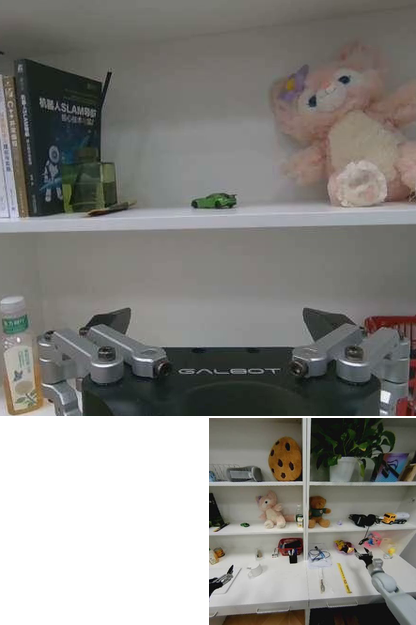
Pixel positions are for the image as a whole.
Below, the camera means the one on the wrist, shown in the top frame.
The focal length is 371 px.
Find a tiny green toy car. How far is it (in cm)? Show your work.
Pixel: (215, 199)
Opposite edges: (192, 201), (237, 201)
Size in pixels = 237 - 192 = 45 px
Physical size ≈ 7.8 cm
Distance from the camera = focal length * physical size / size in pixels = 371 * 7.8 / 45 = 64.3 cm
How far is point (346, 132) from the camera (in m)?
0.59
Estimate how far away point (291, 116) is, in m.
0.65
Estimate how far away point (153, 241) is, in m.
0.80
